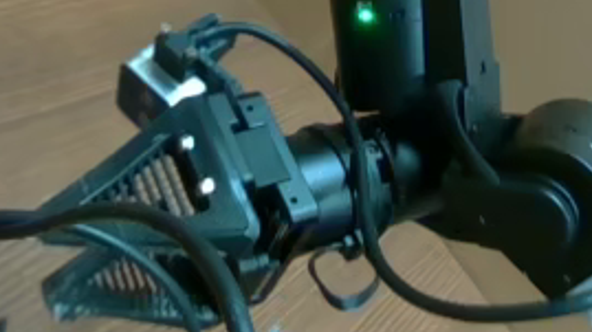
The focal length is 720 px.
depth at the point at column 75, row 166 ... 69.6 centimetres
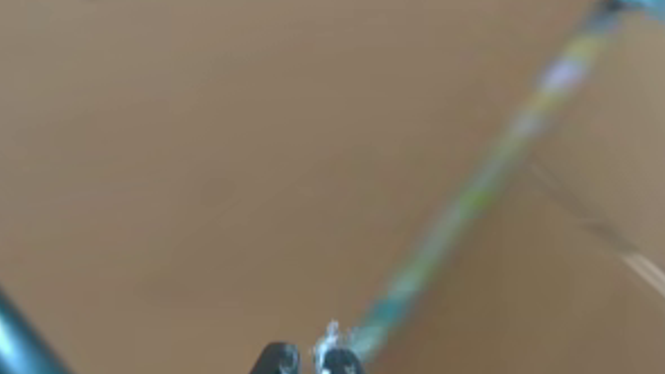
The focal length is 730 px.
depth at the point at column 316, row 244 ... 94.8 centimetres
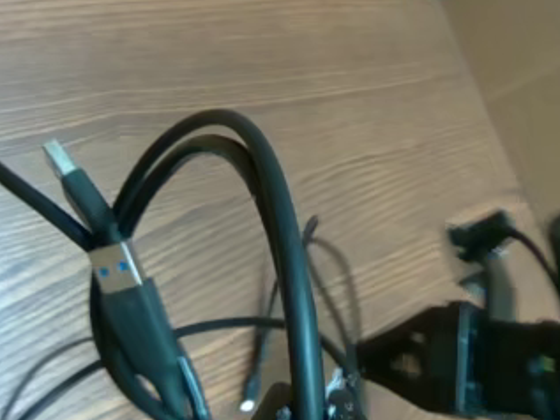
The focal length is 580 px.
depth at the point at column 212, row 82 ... 60.5 centimetres
